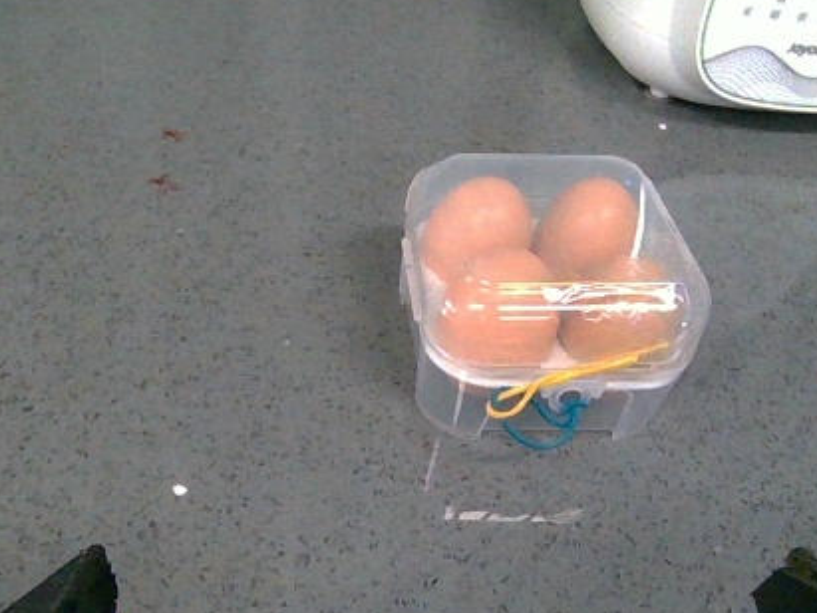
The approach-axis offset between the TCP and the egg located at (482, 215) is 0.206 m.
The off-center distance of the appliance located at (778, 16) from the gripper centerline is 0.210 m to the right.
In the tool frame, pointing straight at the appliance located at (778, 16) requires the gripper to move up.
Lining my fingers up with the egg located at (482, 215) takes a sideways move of 0.034 m to the right.
